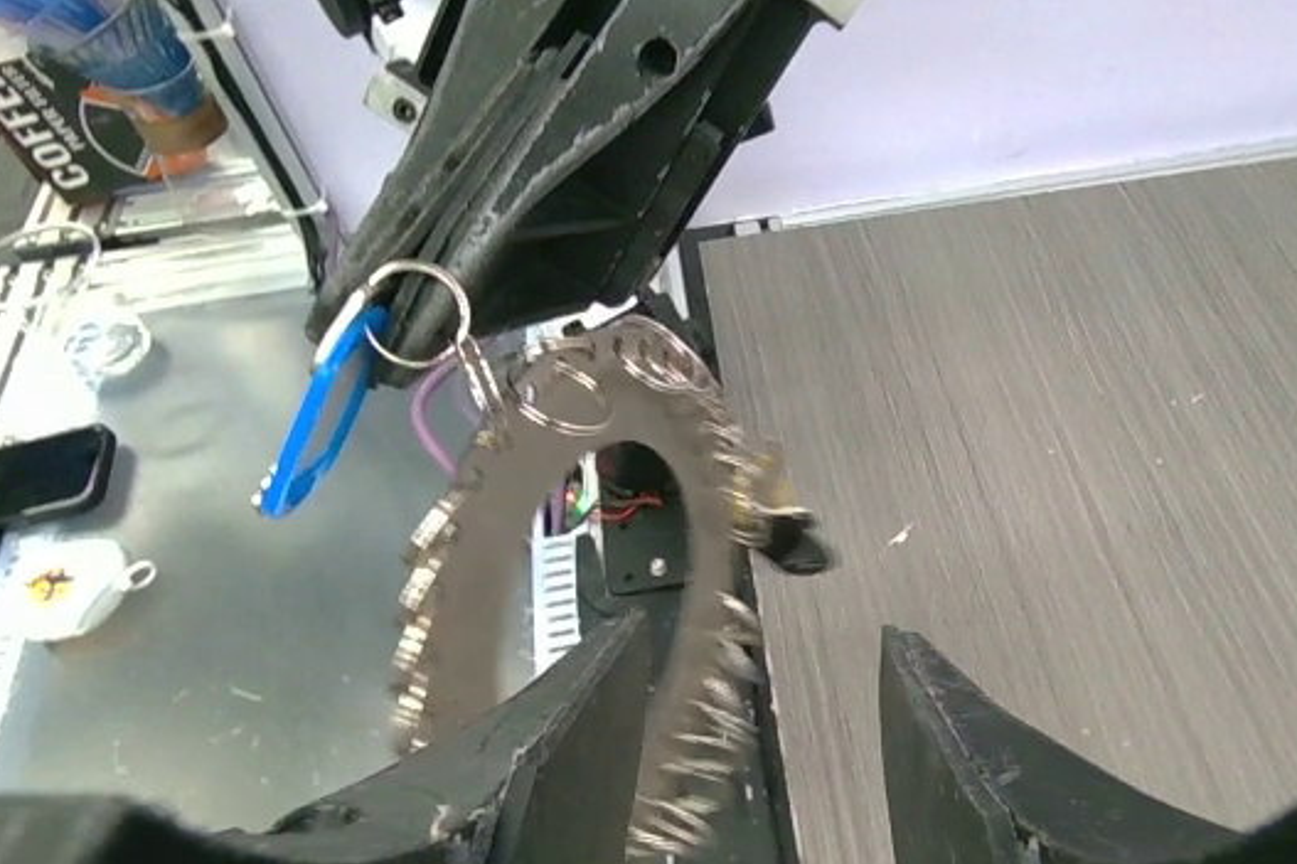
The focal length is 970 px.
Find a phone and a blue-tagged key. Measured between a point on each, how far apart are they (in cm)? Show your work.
Phone: pixel (47, 478), depth ≈ 67.6 cm
Blue-tagged key: pixel (343, 358), depth ≈ 16.1 cm
Difference across the image ≈ 44.4 cm
Depth difference = 67.6 - 16.1 = 51.5 cm
Distance = sqrt(difference across the image^2 + depth difference^2) = sqrt(44.4^2 + 51.5^2) = 68.0 cm
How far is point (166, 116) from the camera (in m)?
0.778
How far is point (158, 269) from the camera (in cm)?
82.2
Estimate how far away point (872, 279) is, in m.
0.768
